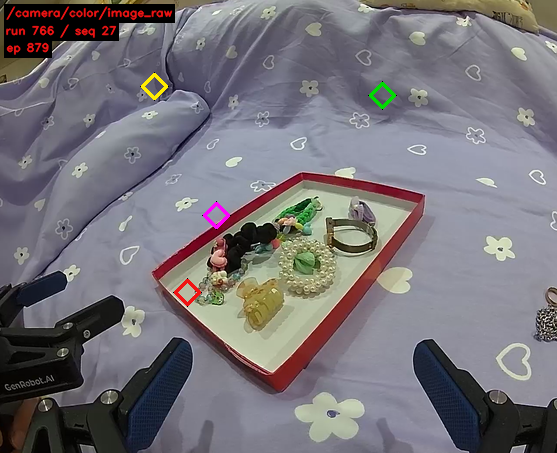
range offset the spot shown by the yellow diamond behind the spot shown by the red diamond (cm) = 50.1
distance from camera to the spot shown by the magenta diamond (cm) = 41.4
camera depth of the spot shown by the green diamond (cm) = 48.4
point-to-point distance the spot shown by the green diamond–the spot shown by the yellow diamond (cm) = 75.7
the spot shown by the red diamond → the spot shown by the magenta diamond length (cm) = 15.7
